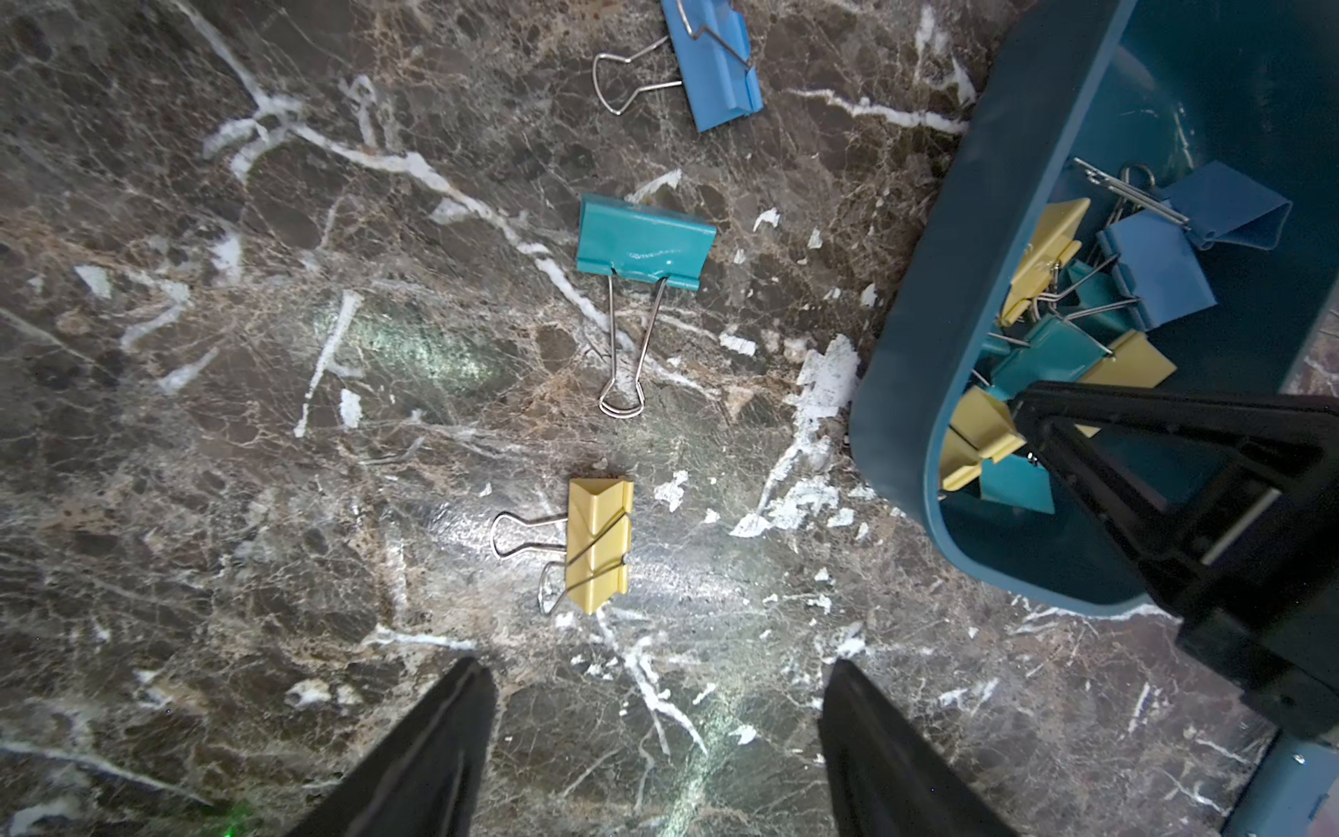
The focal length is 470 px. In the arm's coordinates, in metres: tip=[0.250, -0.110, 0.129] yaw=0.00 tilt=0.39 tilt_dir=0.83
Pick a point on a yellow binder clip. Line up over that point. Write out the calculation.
Yellow binder clip: at (597, 518)
Where the gripper would land: (589, 507)
Offset right in the picture ≈ 0.003 m
Offset up in the picture ≈ -0.004 m
Picture right, in the arm's axes = (cos(yaw), sin(yaw)) = (cos(0.00), sin(0.00)) = (1.000, 0.000)
Picture up, in the arm's axes = (-sin(yaw), cos(yaw)) = (0.000, 1.000)
Move = offset right × picture right + offset up × picture up = 0.003 × (1.000, 0.000) + (-0.004) × (0.000, 1.000) = (0.003, -0.004) m
Goal = tip + move = (0.250, -0.110) + (0.003, -0.004) = (0.253, -0.114) m
Length of the move = √(0.003² + (-0.004)²) = 0.005 m
Lined up before the move (within 0.02 m)? 0.005 < 0.02, so yes
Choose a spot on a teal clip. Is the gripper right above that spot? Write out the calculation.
Teal clip: at (639, 242)
Where the gripper would land: (589, 507)
Offset right in the picture ≈ 0.022 m
Offset up in the picture ≈ 0.096 m
Picture right, in the arm's axes = (cos(yaw), sin(yaw)) = (cos(0.00), sin(0.00)) = (1.000, 0.000)
Picture up, in the arm's axes = (-sin(yaw), cos(yaw)) = (0.000, 1.000)
Move = offset right × picture right + offset up × picture up = 0.022 × (1.000, 0.000) + 0.096 × (0.000, 1.000) = (0.022, 0.096) m
Goal = tip + move = (0.250, -0.110) + (0.022, 0.096) = (0.272, -0.014) m
Length of the move = √(0.022² + 0.096²) = 0.098 m
Lined up (within 0.02 m)? 0.098 ≥ 0.02, so no
